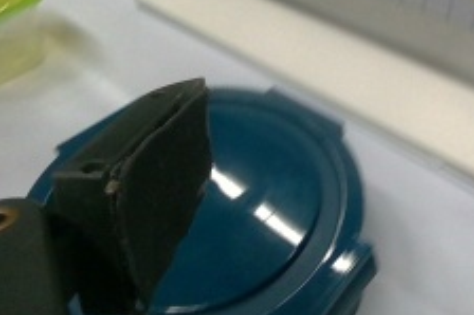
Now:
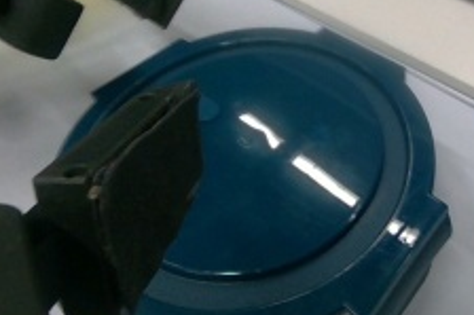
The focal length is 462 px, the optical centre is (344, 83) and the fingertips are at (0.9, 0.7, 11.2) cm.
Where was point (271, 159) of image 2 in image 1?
[223, 207]
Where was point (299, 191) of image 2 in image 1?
[245, 234]
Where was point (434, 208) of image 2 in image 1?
[361, 250]
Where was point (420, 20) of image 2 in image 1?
[364, 77]
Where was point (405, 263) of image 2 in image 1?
[331, 298]
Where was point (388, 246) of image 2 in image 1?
[319, 281]
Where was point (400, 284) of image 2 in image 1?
out of view
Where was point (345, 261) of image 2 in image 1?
[282, 295]
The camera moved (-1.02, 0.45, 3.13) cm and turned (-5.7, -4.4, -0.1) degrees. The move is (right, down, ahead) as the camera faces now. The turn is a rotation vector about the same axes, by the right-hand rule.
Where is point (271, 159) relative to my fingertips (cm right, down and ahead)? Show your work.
Same point in image 1: (223, 207)
Lens distortion: small
With the camera's turn undone = (223, 207) rotated by (5.7, 4.4, 0.1) degrees = (262, 157)
Parallax in x = 262 - 271 = -9 px, too small to triangulate
Depth by eye ≈ 17.6 cm
Right of the camera = (x - centre x) · depth / focal length = (271 - 344) · 17.6 / 462 = -2.8 cm
Down from the camera = (y - centre y) · depth / focal length = (159 - 83) · 17.6 / 462 = 2.9 cm
Offset = (right, down, depth) - fingertips = (-2.8, 2.9, 17.6) - (0.9, 0.7, 11.2) = (-3.7, 2.2, 6.4) cm
Would closing now pinch that exact spot? no
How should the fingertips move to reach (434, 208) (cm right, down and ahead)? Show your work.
Same point in image 1: (361, 250)
Lens distortion: small
With the camera's turn undone = (361, 250) rotated by (5.7, 4.4, 0.1) degrees = (395, 200)
Parallax in x = 395 - 434 = -39 px
Pixels from centre = 395 - 344 = 51 px
Depth = (focal length · move right - pixels from centre · move ahead) / parallax = (462 · (-1.02) - 51 · 3.13) / (-39) = (-471.24 - 159.63) / (-39) = -630.87 / (-39) = 16.2 cm
Right of the camera = (x - centre x) · depth / focal length = (434 - 344) · 16.2 / 462 = 3.2 cm
Down from the camera = (y - centre y) · depth / focal length = (208 - 83) · 16.2 / 462 = 4.4 cm
Offset = (right, down, depth) - fingertips = (3.2, 4.4, 16.2) - (0.9, 0.7, 11.2) = (2.3, 3.7, 5.0) cm
Would closing now pinch that exact spot? no
